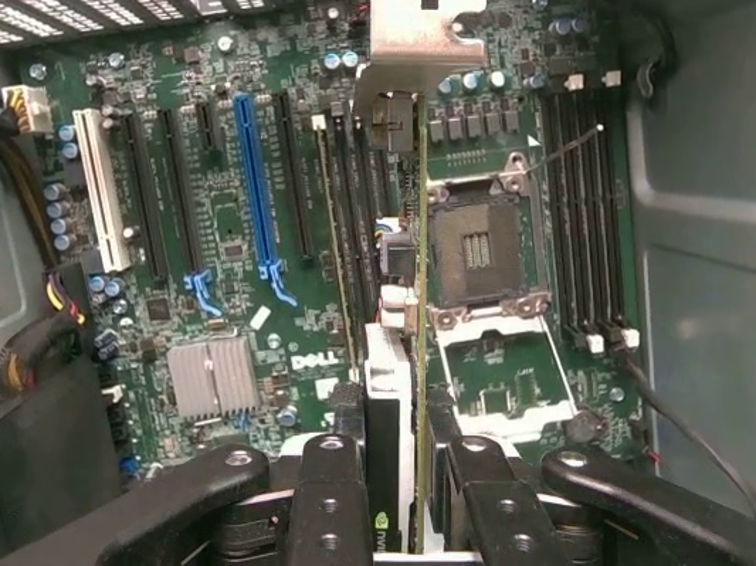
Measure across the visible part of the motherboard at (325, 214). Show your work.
Real span ≈ 31.9 cm
Edge pixels: (54, 234), (626, 193)
Span in the image = sqrt((626 - 54)^2 + (234 - 193)^2) = 573 px
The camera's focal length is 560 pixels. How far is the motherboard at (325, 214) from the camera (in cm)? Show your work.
Depth = focal length * real span / span in the image = 560 * 31.9 / 573 = 31.2 cm
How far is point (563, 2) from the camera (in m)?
0.301
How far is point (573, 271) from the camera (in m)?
0.319
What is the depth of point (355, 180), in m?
0.306
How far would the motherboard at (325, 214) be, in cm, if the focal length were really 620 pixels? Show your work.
Depth = focal length * real span / span in the image = 620 * 31.9 / 573 = 34.5 cm
